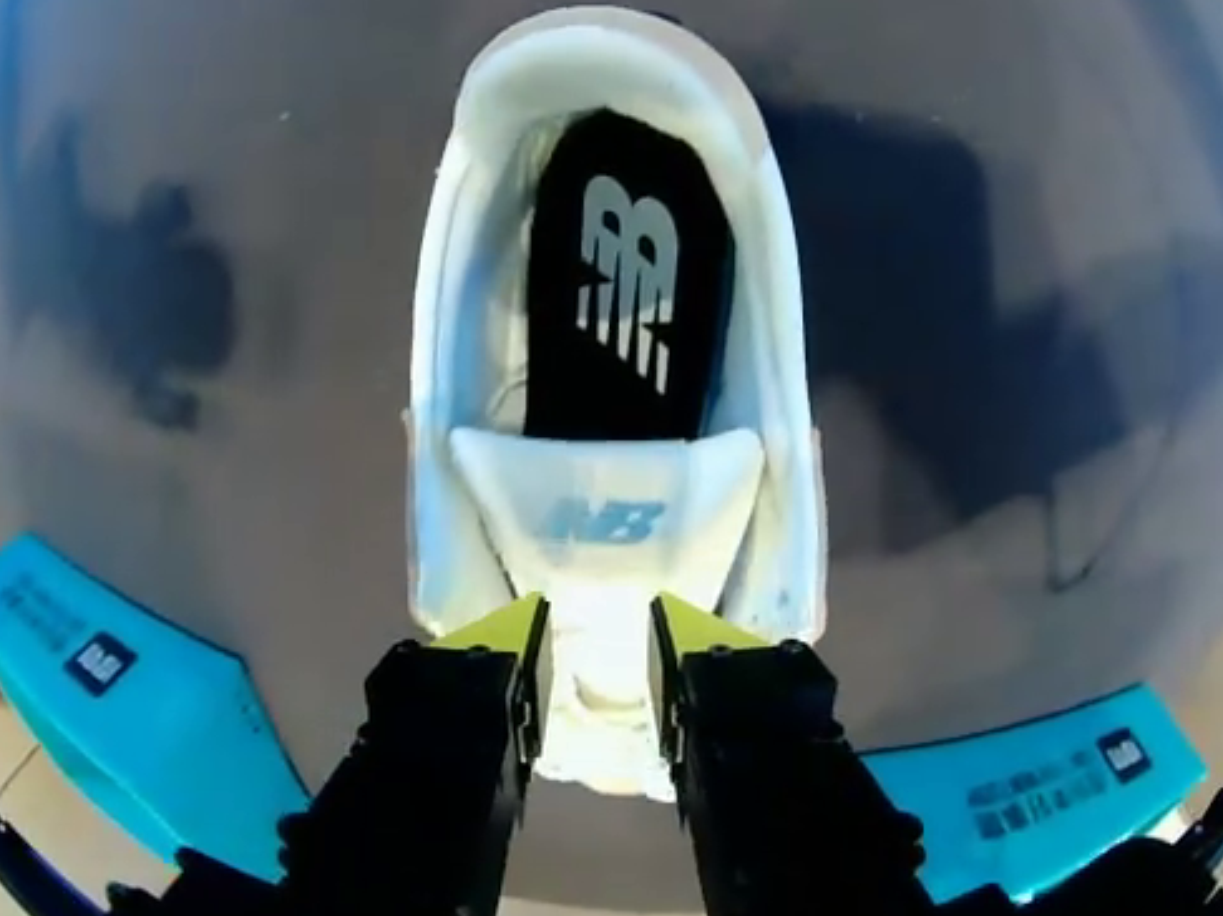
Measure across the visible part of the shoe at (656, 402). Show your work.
True size: about 8.6 cm
Opposite edges: (410, 406), (806, 401)
Size in the image = sqrt((806 - 410)^2 + (406 - 401)^2) = 396 px
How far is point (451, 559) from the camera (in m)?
0.112
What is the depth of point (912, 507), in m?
0.205
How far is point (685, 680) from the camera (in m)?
0.081
